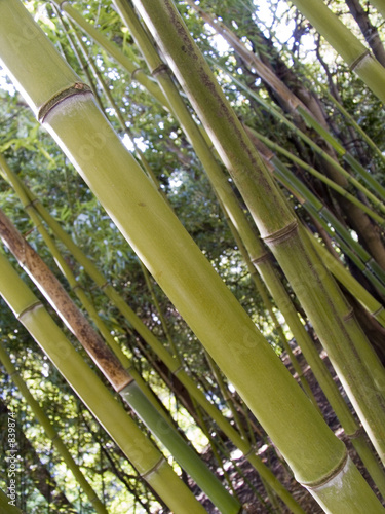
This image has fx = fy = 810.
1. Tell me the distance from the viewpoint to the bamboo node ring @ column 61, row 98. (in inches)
approx. 42.8 inches
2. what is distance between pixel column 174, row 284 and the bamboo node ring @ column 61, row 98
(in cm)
approx. 29.1 centimeters
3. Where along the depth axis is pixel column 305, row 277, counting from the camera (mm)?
approx. 1321 millimeters
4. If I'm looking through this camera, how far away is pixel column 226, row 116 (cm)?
approx. 131.3 centimeters
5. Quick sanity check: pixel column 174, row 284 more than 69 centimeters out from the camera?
yes
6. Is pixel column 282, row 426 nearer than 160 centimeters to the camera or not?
yes
